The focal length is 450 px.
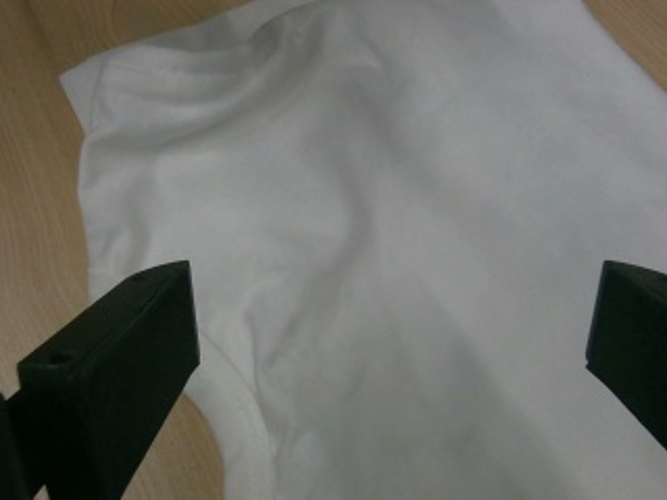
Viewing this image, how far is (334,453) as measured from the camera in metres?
0.136

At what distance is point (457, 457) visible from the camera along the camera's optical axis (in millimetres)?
134

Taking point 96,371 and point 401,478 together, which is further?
point 401,478

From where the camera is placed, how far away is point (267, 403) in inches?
5.62

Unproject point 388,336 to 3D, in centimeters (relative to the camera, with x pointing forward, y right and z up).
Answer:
(14.9, 1.8, -2.9)

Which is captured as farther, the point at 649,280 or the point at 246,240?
the point at 246,240

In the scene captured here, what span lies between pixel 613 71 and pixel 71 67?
234mm

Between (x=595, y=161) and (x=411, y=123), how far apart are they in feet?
0.241

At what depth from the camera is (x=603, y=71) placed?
190mm

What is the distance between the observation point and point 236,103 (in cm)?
19.0

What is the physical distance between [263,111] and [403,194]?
0.223 feet

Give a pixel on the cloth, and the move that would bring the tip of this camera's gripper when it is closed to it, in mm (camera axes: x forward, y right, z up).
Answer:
(413, 209), offset (55, 16, 22)

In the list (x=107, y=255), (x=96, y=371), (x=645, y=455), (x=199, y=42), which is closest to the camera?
(x=96, y=371)

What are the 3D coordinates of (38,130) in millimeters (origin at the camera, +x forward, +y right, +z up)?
(187, -119, 49)

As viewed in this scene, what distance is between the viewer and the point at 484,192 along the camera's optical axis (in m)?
0.169

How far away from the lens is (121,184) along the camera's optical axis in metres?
0.176

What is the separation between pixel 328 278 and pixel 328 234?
0.017m

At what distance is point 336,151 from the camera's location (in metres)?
0.179
